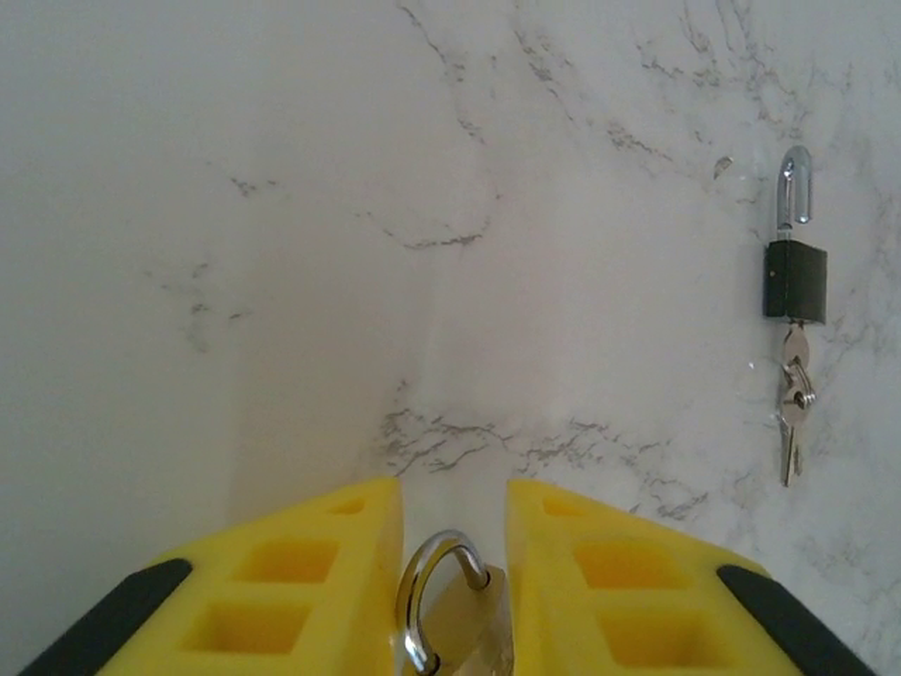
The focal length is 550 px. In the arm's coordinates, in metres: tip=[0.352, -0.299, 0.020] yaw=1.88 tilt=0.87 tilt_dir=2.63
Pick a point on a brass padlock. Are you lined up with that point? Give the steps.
Brass padlock: pixel (468, 627)
Going straight down, the gripper lands at: (422, 496)
Offset right in the picture: about 0.003 m
Offset up in the picture: about -0.021 m
Picture right, in the arm's axes = (cos(yaw), sin(yaw)) = (cos(1.88), sin(1.88)) = (-0.304, 0.953)
Picture up, in the arm's axes = (-sin(yaw), cos(yaw)) = (-0.953, -0.304)
Move = offset right * picture right + offset up * picture up = 0.003 * (-0.304, 0.953) + (-0.021) * (-0.953, -0.304) = (0.019, 0.009) m
Target = tip + move = (0.352, -0.299) + (0.019, 0.009) = (0.371, -0.290) m
Distance to move = sqrt(0.019^2 + 0.009^2) = 0.021 m
Lined up (within 0.02 m)? 0.021 >= 0.02, so no
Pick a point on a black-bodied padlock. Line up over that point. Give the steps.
Black-bodied padlock: pixel (793, 264)
Going straight down, the gripper lands at: (422, 496)
Offset right in the picture: about 0.157 m
Offset up in the picture: about 0.060 m
Picture right, in the arm's axes = (cos(yaw), sin(yaw)) = (cos(1.88), sin(1.88)) = (-0.304, 0.953)
Picture up, in the arm's axes = (-sin(yaw), cos(yaw)) = (-0.953, -0.304)
Move = offset right * picture right + offset up * picture up = 0.157 * (-0.304, 0.953) + 0.060 * (-0.953, -0.304) = (-0.105, 0.131) m
Target = tip + move = (0.352, -0.299) + (-0.105, 0.131) = (0.247, -0.168) m
Distance to move = sqrt((-0.105)^2 + 0.131^2) = 0.168 m
Lined up to begin with (within 0.02 m)? 0.168 >= 0.02, so no
